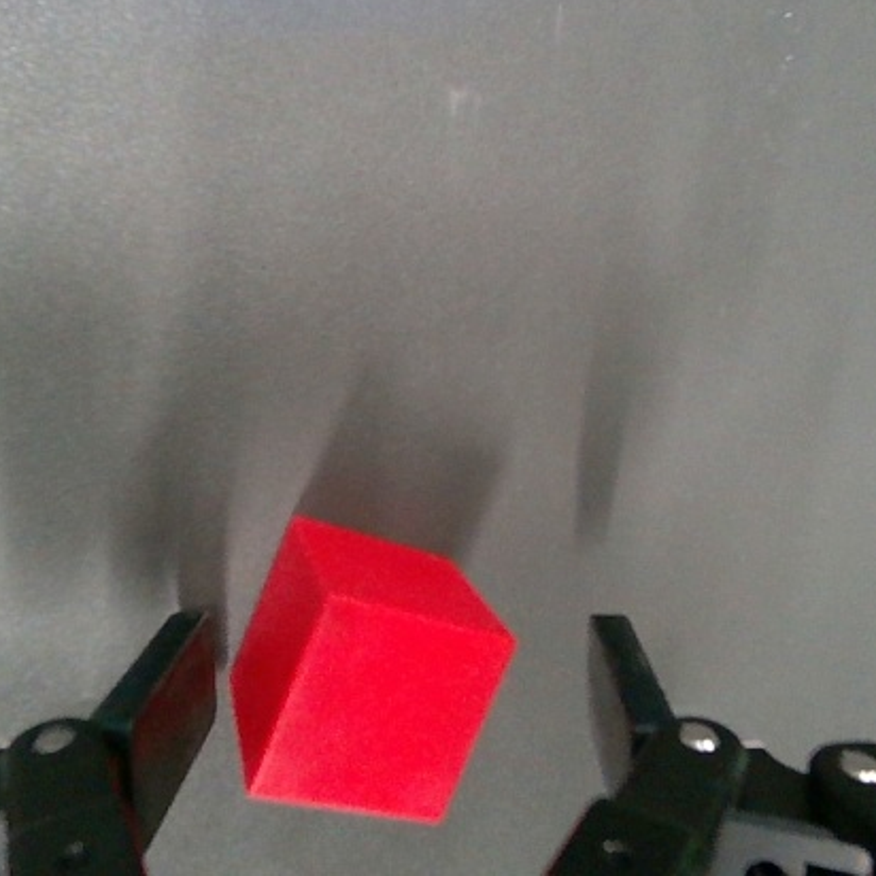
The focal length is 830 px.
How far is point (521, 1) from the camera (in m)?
0.152
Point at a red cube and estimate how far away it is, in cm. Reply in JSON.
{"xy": [368, 683], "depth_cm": 12.2}
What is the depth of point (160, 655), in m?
0.137
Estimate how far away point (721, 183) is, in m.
0.172
